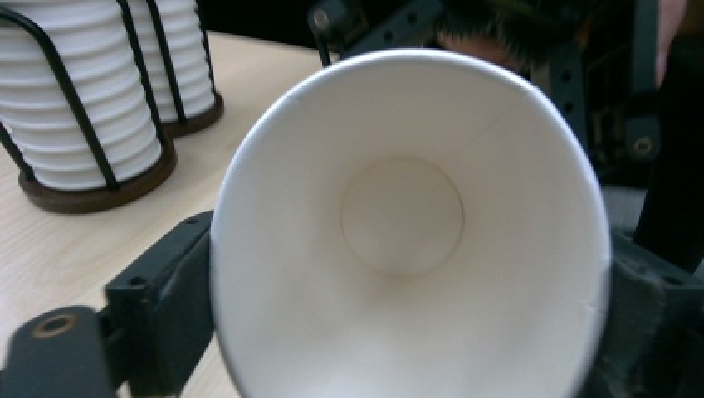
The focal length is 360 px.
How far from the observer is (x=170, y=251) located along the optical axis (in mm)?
70

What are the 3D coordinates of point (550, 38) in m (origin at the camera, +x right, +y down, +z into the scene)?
(0.069, -0.056, 0.125)

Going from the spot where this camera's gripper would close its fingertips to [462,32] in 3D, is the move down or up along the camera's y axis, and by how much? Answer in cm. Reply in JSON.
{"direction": "up", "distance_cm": 7.0}

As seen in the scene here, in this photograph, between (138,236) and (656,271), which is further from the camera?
(138,236)

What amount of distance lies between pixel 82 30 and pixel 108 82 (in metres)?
0.031

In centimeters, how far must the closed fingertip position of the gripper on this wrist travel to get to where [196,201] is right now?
19.8

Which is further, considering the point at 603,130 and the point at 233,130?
the point at 233,130

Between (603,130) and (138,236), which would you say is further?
(138,236)

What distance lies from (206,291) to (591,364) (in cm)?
7.7

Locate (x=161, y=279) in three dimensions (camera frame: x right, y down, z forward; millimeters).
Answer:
(-33, 14, 62)

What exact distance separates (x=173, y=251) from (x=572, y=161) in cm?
7.6

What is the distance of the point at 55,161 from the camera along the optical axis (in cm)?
23.5

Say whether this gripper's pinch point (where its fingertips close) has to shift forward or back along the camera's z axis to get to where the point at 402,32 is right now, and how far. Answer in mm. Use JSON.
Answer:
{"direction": "forward", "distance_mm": 19}

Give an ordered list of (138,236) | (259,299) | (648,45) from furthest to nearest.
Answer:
(138,236) → (648,45) → (259,299)

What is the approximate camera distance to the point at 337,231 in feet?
0.360

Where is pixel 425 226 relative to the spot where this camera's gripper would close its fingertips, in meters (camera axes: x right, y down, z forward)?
(0.014, 0.001, 0.000)

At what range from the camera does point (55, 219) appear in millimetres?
246

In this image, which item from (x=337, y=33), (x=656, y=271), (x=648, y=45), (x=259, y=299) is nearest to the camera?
(x=656, y=271)

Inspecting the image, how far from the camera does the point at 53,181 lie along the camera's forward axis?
24.5cm

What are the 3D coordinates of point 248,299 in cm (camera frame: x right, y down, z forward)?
(-2.3, 2.3, 8.1)

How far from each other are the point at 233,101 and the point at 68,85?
19.5cm

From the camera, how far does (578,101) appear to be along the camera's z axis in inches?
4.89

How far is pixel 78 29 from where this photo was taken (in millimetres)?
202

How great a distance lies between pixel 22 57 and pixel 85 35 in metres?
0.033

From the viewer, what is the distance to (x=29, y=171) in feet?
0.825

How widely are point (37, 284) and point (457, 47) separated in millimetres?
257

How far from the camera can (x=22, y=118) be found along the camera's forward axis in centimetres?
21.7
